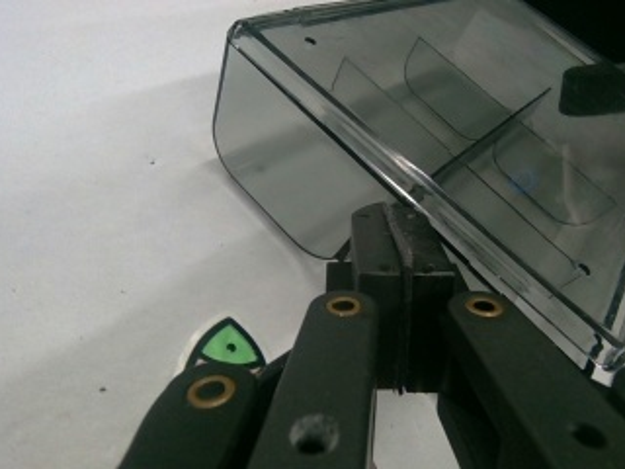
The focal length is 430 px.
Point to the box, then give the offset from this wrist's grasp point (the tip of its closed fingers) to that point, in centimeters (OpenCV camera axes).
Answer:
(340, 126), offset (-1.2, -2.7, -1.3)

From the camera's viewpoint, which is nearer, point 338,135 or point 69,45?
point 338,135

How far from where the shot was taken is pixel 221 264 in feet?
0.42

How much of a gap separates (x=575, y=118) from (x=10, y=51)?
24.6cm

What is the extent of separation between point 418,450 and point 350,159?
8.1 cm

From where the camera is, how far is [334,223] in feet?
0.38

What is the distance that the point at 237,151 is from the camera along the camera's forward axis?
0.13m

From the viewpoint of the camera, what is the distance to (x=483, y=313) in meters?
0.07

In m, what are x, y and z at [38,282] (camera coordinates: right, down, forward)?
(-0.067, 0.012, 0.109)

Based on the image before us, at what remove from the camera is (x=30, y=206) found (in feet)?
0.39

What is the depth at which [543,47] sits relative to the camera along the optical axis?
219mm

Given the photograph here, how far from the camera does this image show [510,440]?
0.161ft

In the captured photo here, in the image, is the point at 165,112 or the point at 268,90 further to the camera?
the point at 165,112

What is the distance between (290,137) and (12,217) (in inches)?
3.00

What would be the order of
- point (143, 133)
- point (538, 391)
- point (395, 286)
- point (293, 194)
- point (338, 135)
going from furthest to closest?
point (143, 133)
point (293, 194)
point (338, 135)
point (395, 286)
point (538, 391)

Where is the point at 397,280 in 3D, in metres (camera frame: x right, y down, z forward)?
(0.015, 0.008, 0.073)

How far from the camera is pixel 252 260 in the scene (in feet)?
0.43

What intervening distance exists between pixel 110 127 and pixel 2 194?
0.127 ft
